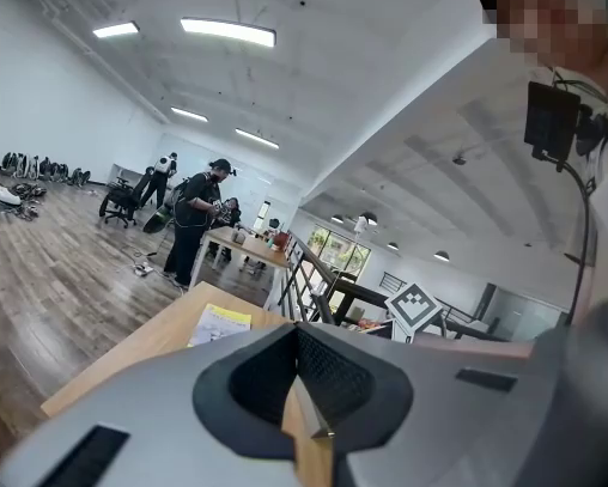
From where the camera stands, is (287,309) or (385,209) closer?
(287,309)

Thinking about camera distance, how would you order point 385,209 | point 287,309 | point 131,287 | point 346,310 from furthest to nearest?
point 385,209 → point 287,309 → point 131,287 → point 346,310

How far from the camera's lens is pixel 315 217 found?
6444 millimetres

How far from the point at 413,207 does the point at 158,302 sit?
633.2cm

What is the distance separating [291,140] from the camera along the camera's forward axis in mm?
4816

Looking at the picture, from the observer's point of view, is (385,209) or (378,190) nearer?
(378,190)

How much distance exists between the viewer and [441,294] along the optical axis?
16.139 feet

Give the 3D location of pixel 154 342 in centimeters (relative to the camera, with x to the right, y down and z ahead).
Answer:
(-39.8, 27.9, 37.0)

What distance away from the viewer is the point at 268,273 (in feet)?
12.660

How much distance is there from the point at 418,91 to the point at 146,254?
3.245 metres

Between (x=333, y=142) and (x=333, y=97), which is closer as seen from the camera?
(x=333, y=97)

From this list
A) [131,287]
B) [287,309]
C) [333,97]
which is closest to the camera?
[131,287]

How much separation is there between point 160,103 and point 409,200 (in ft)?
25.204

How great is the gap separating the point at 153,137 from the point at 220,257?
4.374 metres

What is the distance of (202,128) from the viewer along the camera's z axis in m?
4.292

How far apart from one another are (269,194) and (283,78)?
3.125m

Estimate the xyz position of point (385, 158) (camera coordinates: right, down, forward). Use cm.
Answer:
(189.2, -190.8, 369.7)

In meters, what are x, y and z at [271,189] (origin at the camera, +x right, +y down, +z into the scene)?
(-0.972, -1.603, 5.159)

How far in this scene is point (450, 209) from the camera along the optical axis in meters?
4.164

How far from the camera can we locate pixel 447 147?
2475 mm

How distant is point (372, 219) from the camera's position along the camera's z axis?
14.384ft

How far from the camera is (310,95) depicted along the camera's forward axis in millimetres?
2776

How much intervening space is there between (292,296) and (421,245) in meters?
5.427
